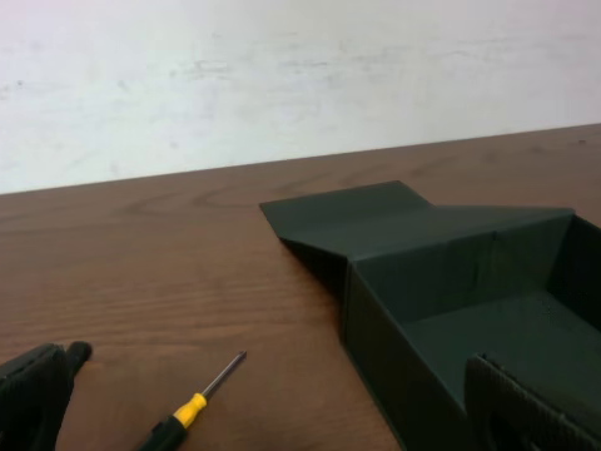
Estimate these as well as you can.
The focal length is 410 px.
<question>Aligning with the screwdriver. Lateral correction? Vertical correction? Answer in a sentence.</question>
<answer>Lining up the fingers on the screwdriver means moving them 6.2 centimetres left and 15.1 centimetres down.</answer>
<question>From the fingertips, how far forward (along the gripper axis) is the screwdriver? Answer in a sentence.</question>
<answer>In the pointing direction, the distance still to close between the jaws and the screwdriver is 9.7 centimetres.</answer>
